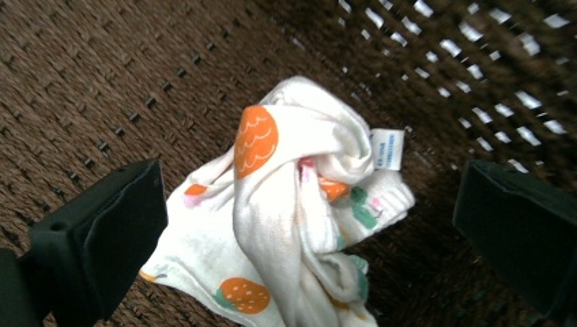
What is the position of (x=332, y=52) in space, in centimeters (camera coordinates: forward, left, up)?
(16.1, -2.4, 6.1)

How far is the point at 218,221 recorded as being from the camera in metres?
0.160

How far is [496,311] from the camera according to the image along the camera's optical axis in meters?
0.120

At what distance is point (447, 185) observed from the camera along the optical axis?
0.571 feet

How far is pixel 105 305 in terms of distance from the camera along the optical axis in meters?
0.063

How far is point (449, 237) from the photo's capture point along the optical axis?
17.3cm

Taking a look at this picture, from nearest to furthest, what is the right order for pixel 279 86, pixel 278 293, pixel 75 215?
pixel 75 215 < pixel 278 293 < pixel 279 86

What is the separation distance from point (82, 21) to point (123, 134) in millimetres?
72

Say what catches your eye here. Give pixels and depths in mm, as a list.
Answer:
- crumpled white cloth (300, 210): 98 mm

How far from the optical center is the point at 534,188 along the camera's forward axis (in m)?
0.069

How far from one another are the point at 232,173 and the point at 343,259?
8.2 cm

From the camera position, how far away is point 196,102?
0.172 meters

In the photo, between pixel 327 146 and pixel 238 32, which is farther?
pixel 238 32

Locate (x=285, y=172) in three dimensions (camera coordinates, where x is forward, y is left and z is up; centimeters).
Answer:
(9.5, 0.1, -0.3)

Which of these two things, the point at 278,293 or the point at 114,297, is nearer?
the point at 114,297

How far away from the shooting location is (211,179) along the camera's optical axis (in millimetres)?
161

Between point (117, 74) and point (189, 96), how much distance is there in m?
0.044
